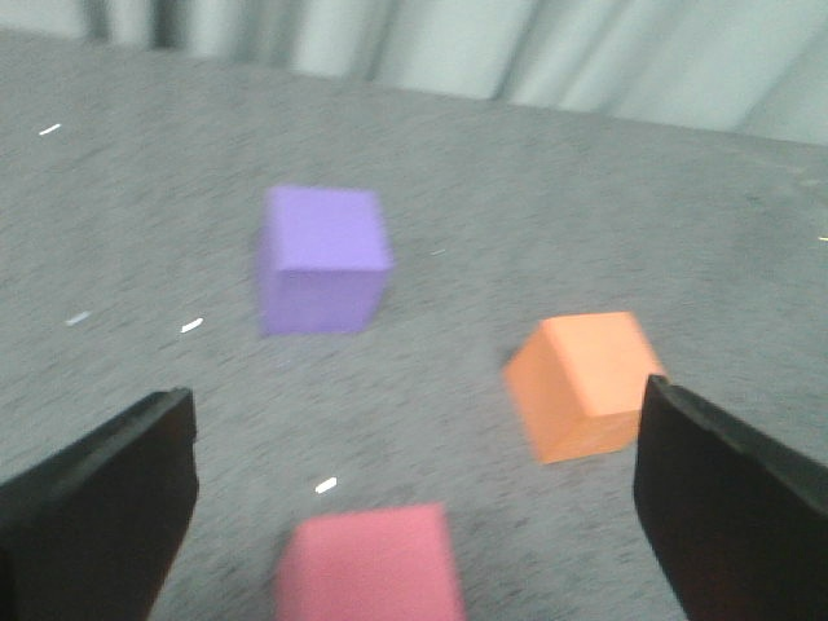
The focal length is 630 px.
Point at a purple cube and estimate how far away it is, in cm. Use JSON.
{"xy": [326, 261], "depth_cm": 33.4}
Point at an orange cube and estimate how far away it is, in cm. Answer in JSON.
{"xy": [576, 381], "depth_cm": 33.4}
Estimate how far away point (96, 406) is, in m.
0.312
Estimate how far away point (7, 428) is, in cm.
29.3
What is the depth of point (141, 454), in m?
0.083
